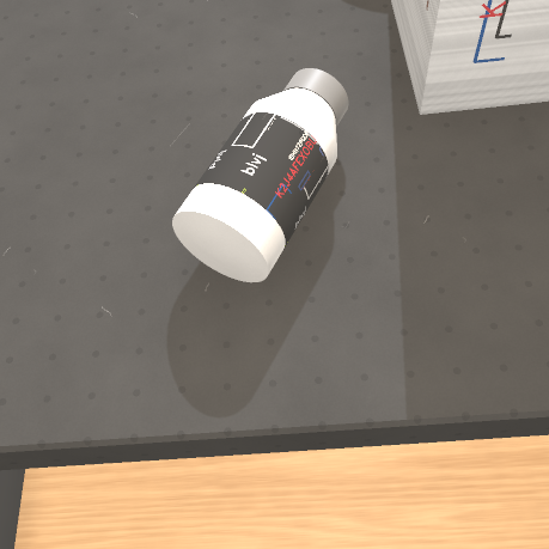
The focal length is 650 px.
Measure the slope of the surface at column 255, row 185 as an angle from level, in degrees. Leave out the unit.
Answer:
20
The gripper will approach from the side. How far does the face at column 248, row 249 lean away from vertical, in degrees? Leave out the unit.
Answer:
0
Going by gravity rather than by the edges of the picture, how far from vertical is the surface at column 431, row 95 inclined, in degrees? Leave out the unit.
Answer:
0
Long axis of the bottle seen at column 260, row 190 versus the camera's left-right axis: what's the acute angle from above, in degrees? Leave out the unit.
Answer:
63
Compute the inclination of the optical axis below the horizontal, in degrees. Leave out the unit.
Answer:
59
